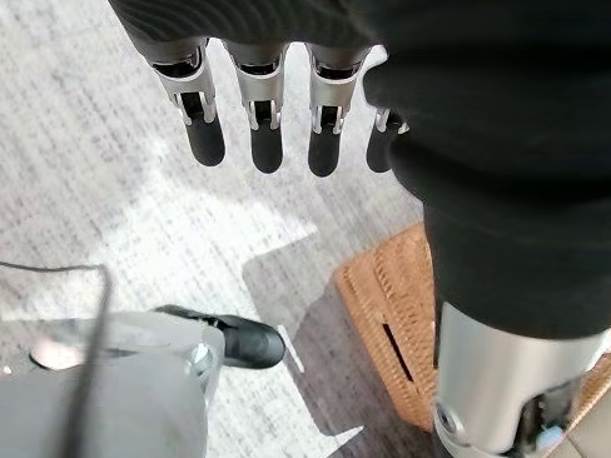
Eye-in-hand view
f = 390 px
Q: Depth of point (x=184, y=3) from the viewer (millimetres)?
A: 82 millimetres
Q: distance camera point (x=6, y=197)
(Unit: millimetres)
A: 497 millimetres
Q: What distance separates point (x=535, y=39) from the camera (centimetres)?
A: 4.7 centimetres
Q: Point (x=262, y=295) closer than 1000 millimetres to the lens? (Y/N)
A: Y
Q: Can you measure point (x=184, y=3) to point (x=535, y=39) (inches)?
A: 2.6 inches
